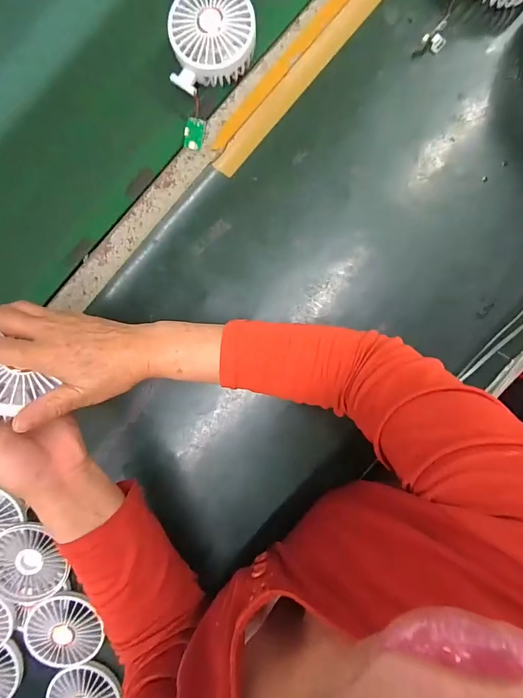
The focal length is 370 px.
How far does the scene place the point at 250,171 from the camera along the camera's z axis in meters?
0.415

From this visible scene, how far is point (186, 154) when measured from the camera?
417 mm

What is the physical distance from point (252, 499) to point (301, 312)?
22.3 centimetres

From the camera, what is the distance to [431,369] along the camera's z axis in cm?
29.9

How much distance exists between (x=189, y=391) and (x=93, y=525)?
16.7cm

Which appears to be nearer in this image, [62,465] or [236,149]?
[62,465]

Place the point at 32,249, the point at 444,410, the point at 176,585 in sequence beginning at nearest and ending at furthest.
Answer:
1. the point at 444,410
2. the point at 176,585
3. the point at 32,249

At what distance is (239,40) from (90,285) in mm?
301

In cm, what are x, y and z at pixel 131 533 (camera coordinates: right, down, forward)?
(-12.3, 17.3, 35.2)

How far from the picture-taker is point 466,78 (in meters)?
0.395

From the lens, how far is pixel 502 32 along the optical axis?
15.40 inches

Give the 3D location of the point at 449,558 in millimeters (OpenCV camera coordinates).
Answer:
(98, 109, 194)

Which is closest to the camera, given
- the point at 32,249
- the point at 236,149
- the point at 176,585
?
the point at 176,585

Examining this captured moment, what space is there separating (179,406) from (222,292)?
0.477ft

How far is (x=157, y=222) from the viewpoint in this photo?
423mm

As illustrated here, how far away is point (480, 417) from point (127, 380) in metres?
0.278

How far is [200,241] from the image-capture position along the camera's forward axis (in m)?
0.421

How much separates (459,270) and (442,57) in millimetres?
223

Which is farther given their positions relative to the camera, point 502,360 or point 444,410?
point 502,360

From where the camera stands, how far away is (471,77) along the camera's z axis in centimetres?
39.5

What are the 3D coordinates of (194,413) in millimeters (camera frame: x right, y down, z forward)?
(-80, 78, 453)

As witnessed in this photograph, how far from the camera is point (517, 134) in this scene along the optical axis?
0.395m

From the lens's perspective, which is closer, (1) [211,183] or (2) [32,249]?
(1) [211,183]
